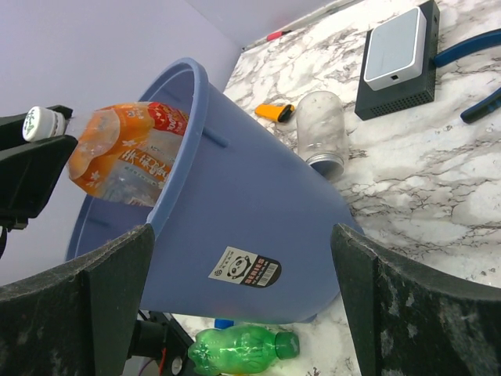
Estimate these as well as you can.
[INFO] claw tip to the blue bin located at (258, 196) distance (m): 0.095
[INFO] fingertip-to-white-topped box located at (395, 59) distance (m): 0.368
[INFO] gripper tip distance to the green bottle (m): 0.305
